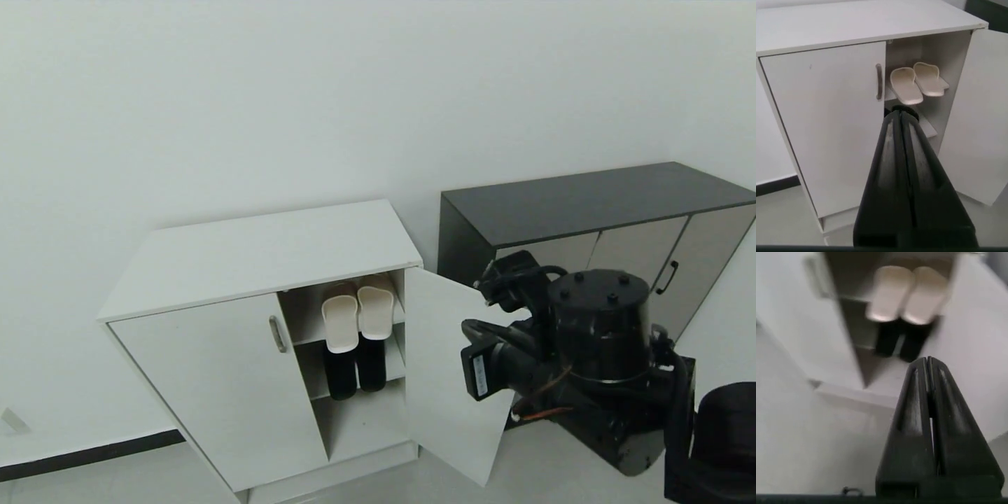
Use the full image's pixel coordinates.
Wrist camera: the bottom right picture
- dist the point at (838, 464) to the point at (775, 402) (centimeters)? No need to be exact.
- about 51 centimeters
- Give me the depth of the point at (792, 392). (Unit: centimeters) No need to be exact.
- about 134 centimeters
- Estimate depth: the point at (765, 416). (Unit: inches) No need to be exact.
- about 51 inches
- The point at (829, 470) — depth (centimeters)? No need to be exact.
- about 112 centimeters
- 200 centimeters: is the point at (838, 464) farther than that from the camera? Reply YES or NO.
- NO
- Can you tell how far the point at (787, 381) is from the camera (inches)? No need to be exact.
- about 54 inches
